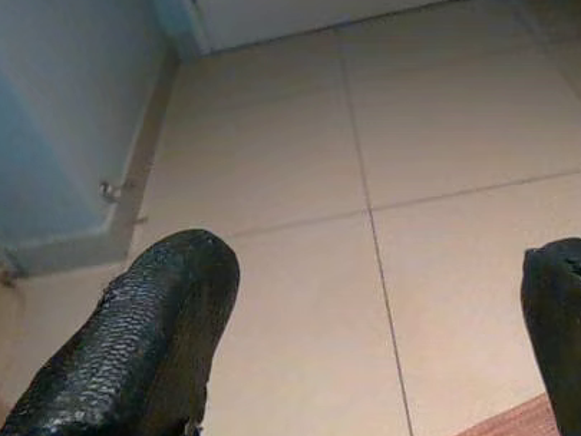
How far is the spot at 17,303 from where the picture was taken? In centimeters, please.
120.4 centimeters
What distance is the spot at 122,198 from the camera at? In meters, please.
1.253 meters
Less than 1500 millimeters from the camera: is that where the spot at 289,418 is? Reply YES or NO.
YES
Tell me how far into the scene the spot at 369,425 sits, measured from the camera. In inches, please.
33.7 inches
